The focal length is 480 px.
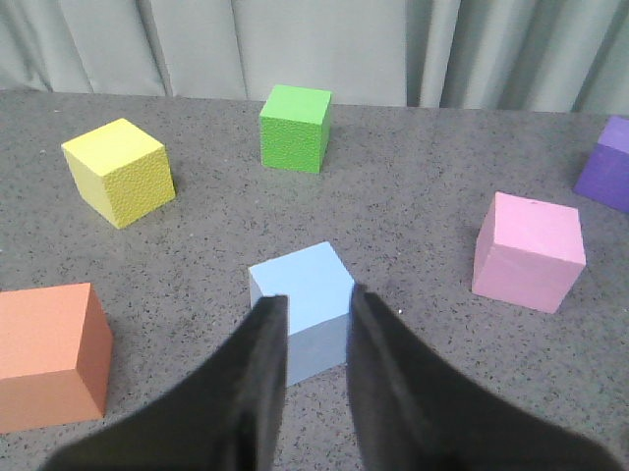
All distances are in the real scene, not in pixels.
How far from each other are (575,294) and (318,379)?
221 millimetres

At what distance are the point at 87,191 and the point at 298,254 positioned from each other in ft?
0.708

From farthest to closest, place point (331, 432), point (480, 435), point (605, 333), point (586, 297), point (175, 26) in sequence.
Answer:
point (175, 26) → point (586, 297) → point (605, 333) → point (331, 432) → point (480, 435)

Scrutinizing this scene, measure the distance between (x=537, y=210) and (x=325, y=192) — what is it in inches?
7.42

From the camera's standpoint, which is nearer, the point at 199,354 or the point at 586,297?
the point at 199,354

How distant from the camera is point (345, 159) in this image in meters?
0.511

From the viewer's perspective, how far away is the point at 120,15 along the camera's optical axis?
522 mm

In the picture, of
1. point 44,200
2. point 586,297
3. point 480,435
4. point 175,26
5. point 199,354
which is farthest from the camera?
point 175,26

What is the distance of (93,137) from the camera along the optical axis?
16.46 inches

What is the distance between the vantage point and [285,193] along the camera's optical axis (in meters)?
0.467

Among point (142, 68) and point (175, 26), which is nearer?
point (175, 26)

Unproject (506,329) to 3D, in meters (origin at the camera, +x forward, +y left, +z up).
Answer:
(0.365, -0.144, -0.087)

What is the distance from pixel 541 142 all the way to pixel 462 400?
54.1cm

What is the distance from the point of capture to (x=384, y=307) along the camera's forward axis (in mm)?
110

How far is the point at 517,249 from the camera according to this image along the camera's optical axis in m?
0.345

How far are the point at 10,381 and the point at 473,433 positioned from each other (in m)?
0.275

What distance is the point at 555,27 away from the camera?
562 millimetres

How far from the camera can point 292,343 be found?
292mm

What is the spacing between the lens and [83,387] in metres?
0.277

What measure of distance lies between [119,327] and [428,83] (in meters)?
0.435

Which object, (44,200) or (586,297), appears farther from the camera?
(44,200)

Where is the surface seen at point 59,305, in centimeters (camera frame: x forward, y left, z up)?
(29.1, 15.3, -5.5)

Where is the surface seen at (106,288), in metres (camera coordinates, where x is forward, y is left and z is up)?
(0.377, 0.162, -0.059)
